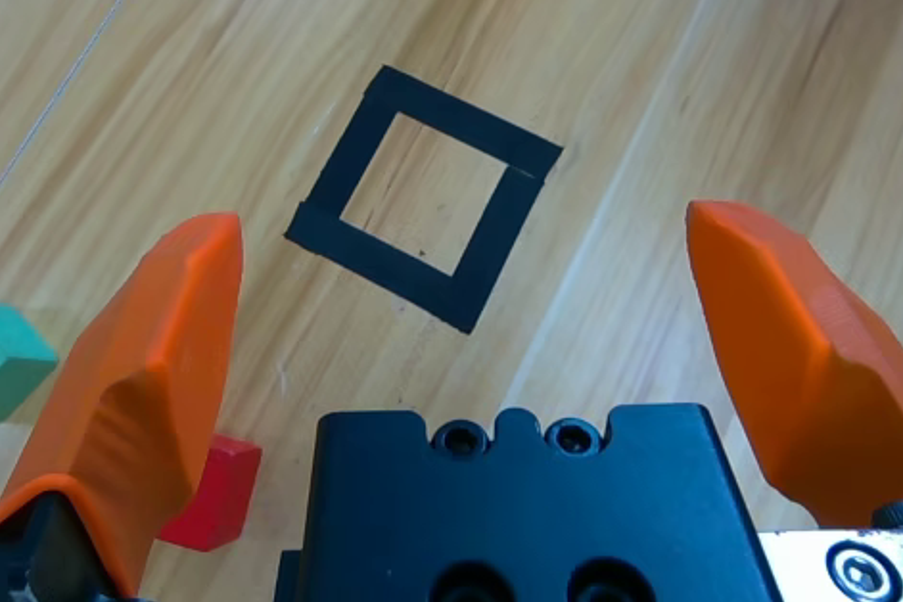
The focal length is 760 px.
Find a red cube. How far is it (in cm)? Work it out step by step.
Location: (211, 522)
Edges: (191, 548), (251, 443)
Size in the image = sqrt((251 - 191)**2 + (548 - 443)**2) = 121 px
Real size ~ 4.7 cm
Distance from the camera = focal length * real size / size in the image = 760 * 4.7 / 121 = 29.5 cm
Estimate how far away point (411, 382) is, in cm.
34.7
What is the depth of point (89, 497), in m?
0.081
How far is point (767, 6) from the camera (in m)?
0.377
